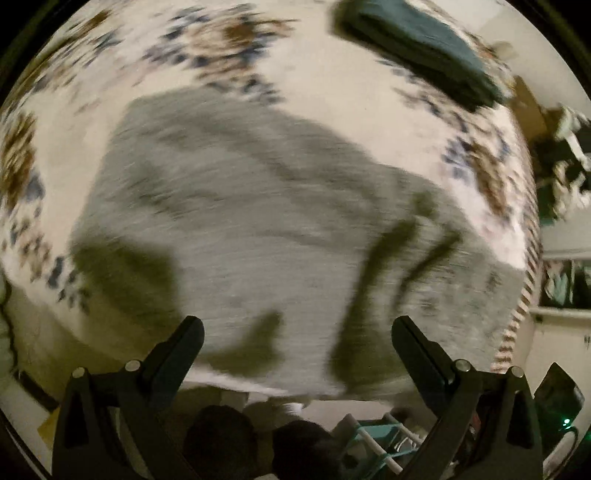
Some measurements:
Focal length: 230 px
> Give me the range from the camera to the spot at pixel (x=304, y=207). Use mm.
207
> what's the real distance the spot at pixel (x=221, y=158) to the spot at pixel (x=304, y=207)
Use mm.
93
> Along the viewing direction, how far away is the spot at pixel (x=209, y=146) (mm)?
193
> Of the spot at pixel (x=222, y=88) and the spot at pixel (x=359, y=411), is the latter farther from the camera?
Yes.
